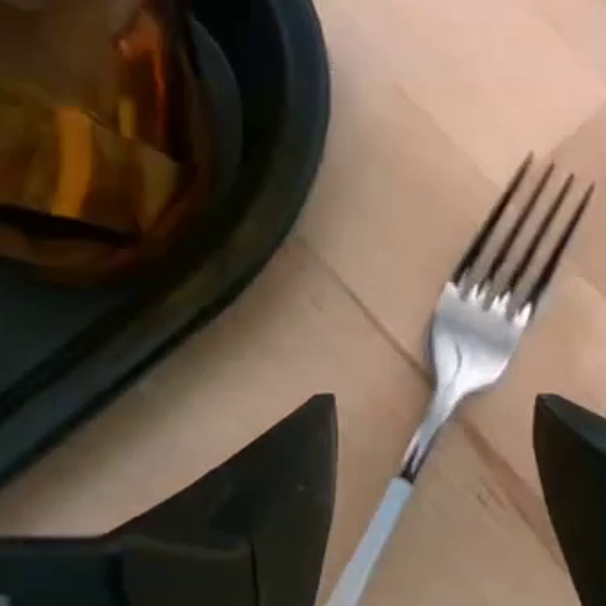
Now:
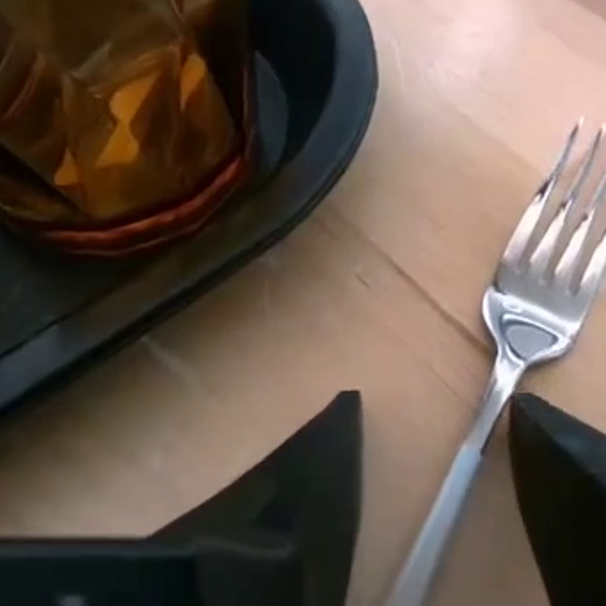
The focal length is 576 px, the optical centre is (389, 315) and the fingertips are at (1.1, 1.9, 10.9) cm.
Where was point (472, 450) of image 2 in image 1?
[403, 478]
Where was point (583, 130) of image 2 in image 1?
[536, 163]
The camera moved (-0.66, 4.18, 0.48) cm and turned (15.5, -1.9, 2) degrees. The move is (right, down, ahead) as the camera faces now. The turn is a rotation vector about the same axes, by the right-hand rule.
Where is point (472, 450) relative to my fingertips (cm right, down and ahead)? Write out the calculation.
In image 1: (403, 478)
Lens distortion: small
With the camera's turn undone = (403, 478) rotated by (-15.5, 1.9, -2) degrees = (435, 665)
Parallax in y = 665 − 450 = 215 px
Pixels from centre = 665 − 315 = 350 px
Depth = (focal length × move down − pixels from centre × move ahead) / parallax = (576 × 4.18 − 350 × 0.48) / 215 = (2407.68 − 168) / 215 = 2239.68 / 215 = 10.4 cm
Right of the camera = (x − centre x) × depth / focal length = (472 − 389) × 10.4 / 576 = 1.5 cm
Down from the camera = (y − centre y) × depth / focal length = (450 − 315) × 10.4 / 576 = 2.4 cm
Offset = (right, down, depth) − fingertips = (1.5, 2.4, 10.4) − (1.1, 1.9, 10.9) = (0.4, 0.5, -0.5) cm
Between the fingers? yes
